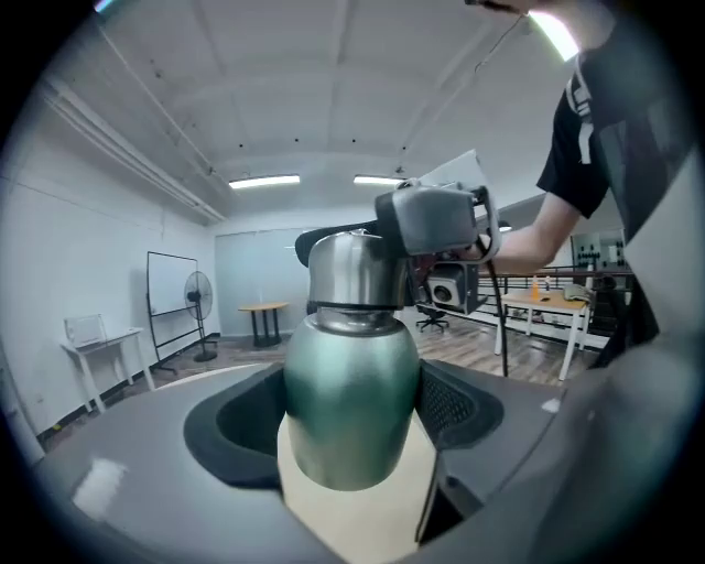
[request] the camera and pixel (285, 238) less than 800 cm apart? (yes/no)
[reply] Yes
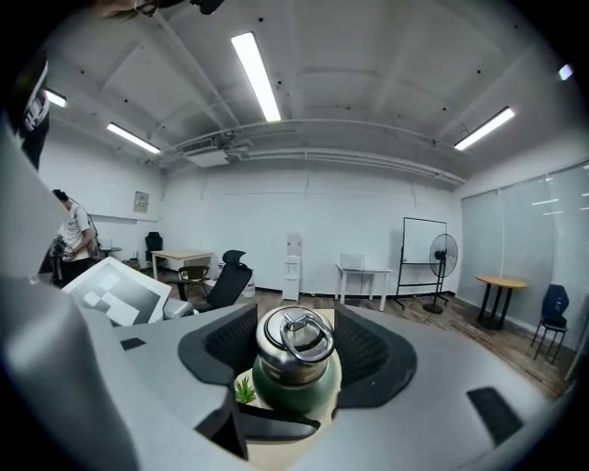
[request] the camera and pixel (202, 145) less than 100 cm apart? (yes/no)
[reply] No
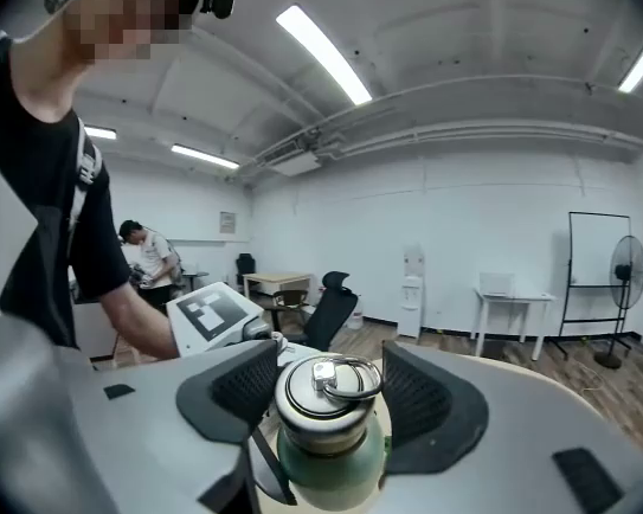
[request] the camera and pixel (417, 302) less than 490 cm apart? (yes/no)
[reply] Yes
